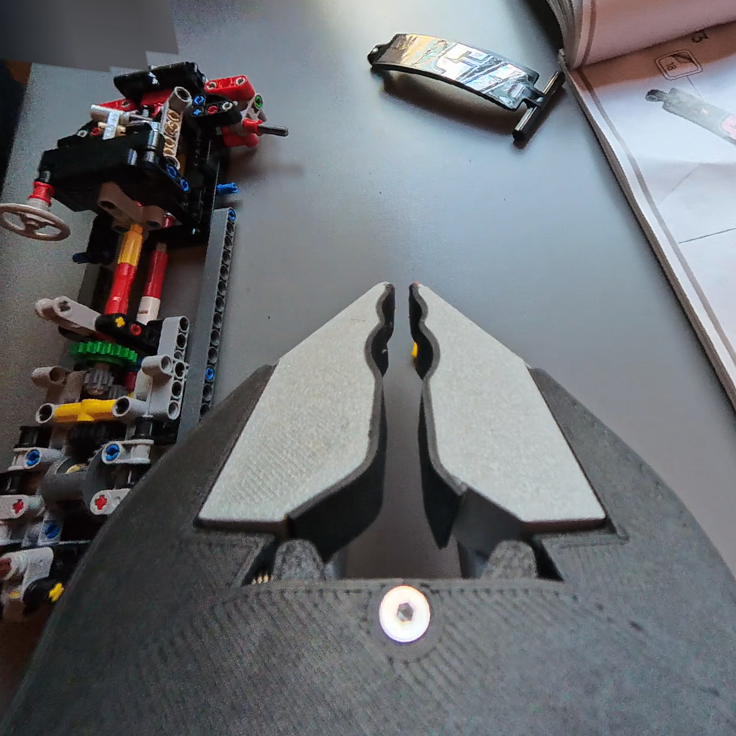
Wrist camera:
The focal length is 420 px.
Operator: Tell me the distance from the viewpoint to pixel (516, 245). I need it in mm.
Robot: 168 millimeters
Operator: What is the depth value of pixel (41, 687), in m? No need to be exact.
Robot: 0.05 meters
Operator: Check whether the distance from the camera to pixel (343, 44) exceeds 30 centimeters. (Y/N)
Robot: N
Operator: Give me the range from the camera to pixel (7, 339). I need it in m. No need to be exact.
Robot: 0.22 meters
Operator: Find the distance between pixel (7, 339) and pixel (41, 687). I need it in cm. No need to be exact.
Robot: 23 centimeters
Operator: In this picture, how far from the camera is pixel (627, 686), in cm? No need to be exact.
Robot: 5 centimeters
